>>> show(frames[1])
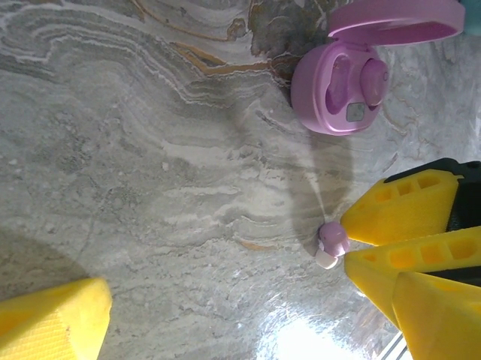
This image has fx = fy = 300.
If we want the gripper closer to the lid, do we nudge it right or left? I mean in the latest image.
right

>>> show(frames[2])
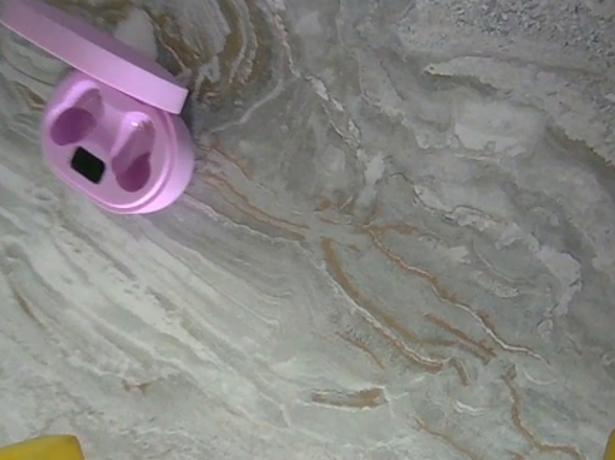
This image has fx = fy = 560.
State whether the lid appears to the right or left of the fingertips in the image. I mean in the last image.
left

